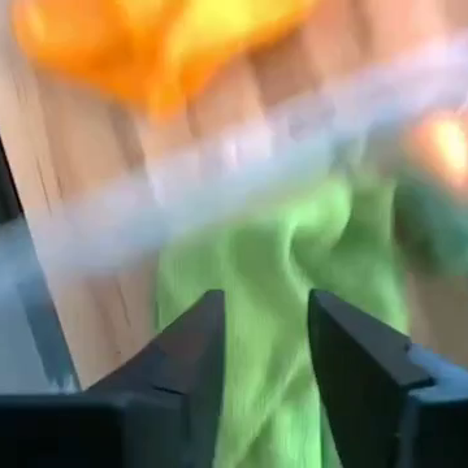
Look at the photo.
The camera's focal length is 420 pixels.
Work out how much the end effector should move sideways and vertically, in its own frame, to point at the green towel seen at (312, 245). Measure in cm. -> Right by 3.9cm and down by 4.3cm.
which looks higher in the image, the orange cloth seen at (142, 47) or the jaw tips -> The orange cloth seen at (142, 47).
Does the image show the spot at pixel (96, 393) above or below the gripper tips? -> Below.
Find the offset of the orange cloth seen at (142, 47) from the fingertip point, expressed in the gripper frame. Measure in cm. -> Left by 6.5cm, up by 7.3cm and forward by 17.5cm.
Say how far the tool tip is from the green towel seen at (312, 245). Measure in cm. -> 16.1cm.
